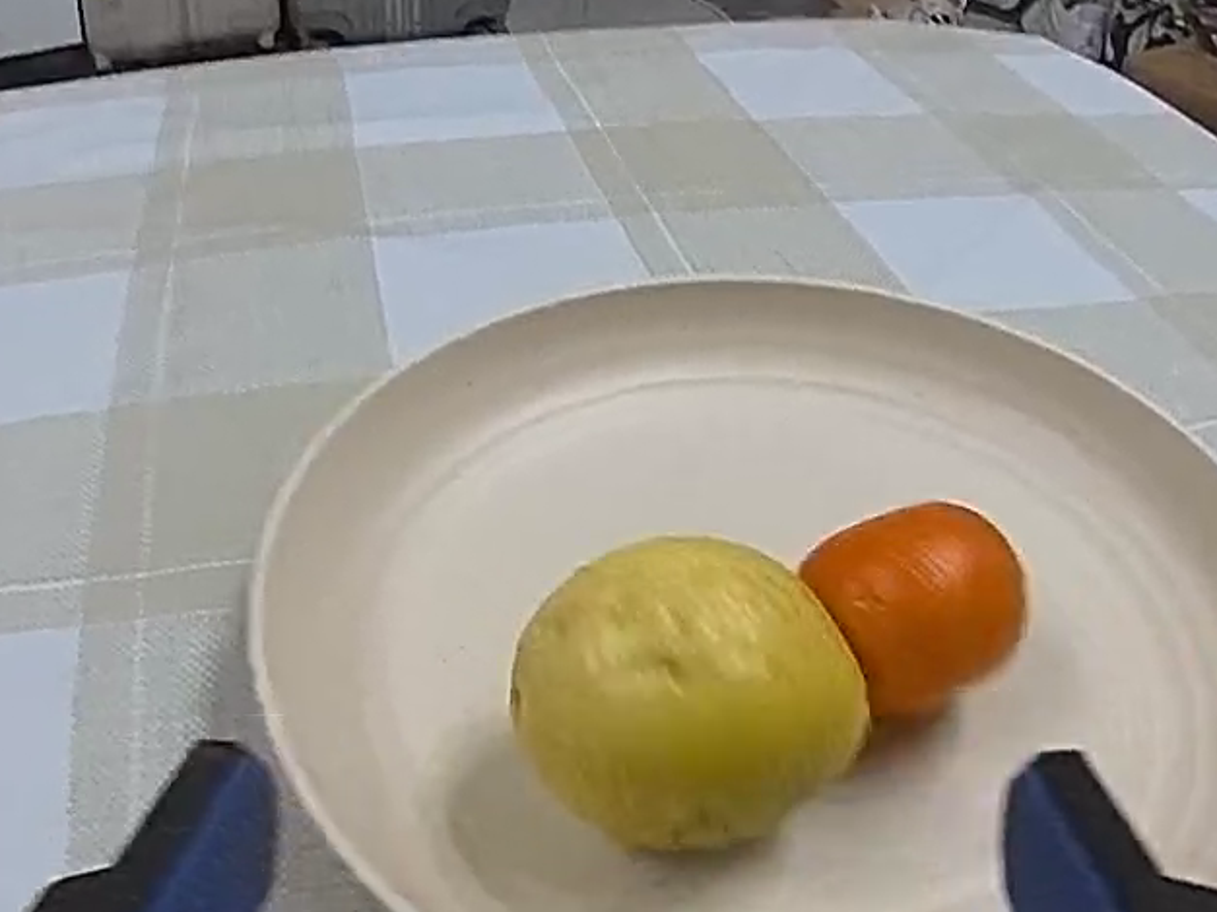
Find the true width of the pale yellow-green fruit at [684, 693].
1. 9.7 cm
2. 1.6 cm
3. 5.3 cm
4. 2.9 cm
3.
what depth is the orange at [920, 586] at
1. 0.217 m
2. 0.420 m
1.
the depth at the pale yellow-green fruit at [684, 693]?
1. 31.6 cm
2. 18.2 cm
2.
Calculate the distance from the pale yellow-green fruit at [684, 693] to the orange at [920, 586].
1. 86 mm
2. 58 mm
2.
